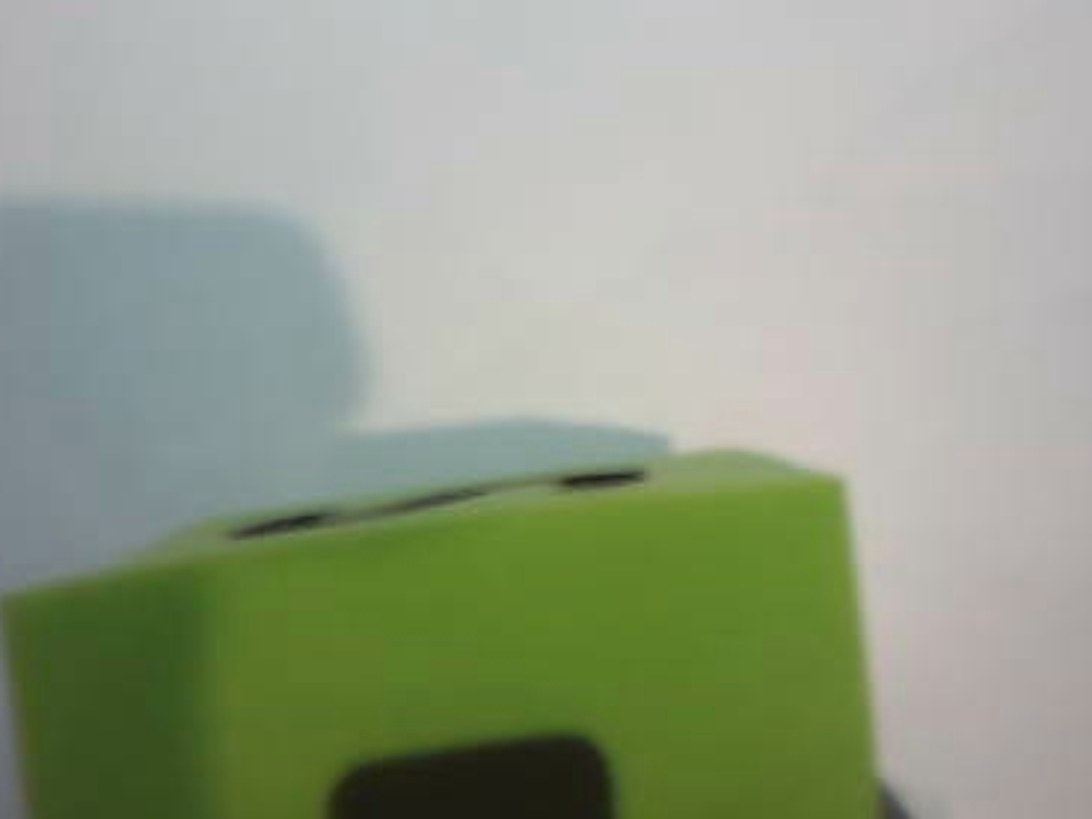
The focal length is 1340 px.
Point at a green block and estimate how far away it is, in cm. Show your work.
Pixel: (556, 707)
Opposite edges: (26, 773), (861, 688)
Size in the image = √((861 − 26)² + (773 − 688)²) = 839 px
True size ≈ 4.9 cm
Depth = focal length × true size / size in the image = 1340 × 4.9 / 839 = 7.8 cm
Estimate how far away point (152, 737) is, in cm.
7.8
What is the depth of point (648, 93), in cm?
15.5
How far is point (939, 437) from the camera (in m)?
0.155
